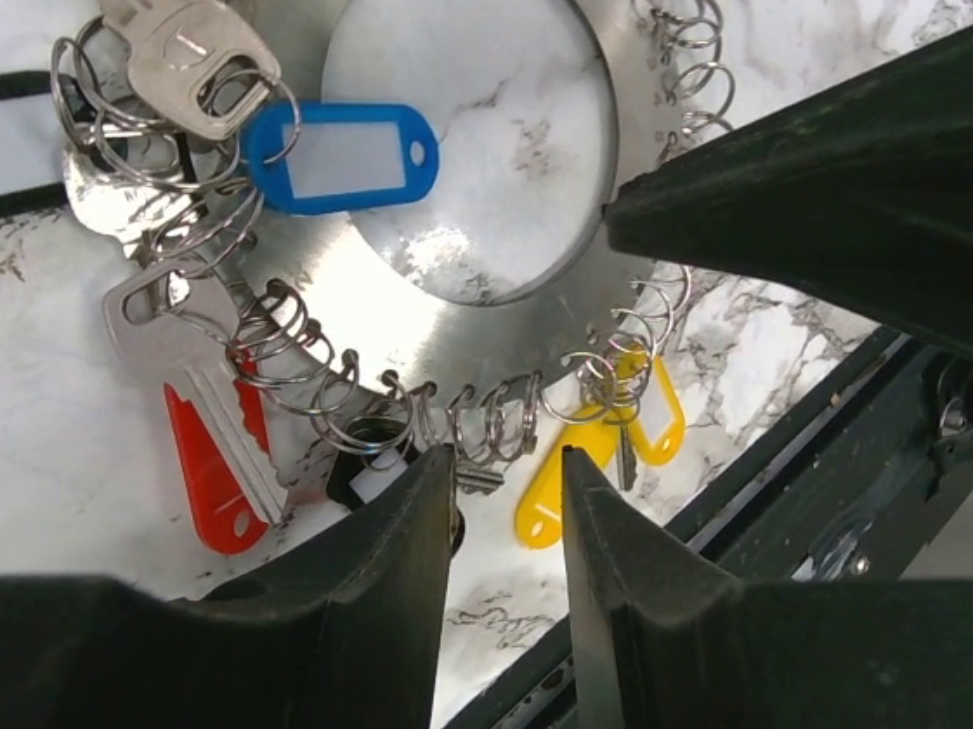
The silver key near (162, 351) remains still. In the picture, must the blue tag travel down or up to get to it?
Down.
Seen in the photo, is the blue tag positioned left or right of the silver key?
Right.
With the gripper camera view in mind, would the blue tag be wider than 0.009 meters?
Yes.
